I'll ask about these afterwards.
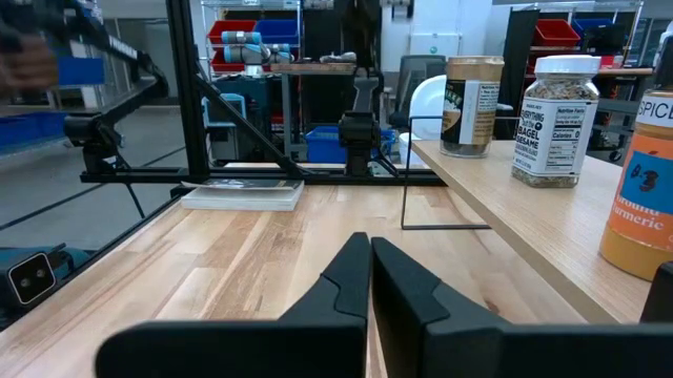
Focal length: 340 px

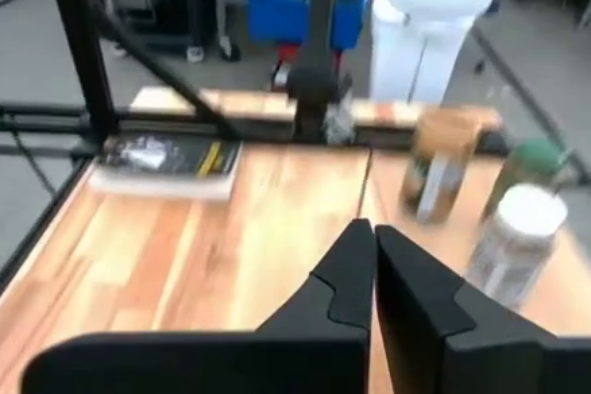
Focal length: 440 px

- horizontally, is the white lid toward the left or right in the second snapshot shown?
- Right.
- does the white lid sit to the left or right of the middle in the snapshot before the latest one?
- Right.
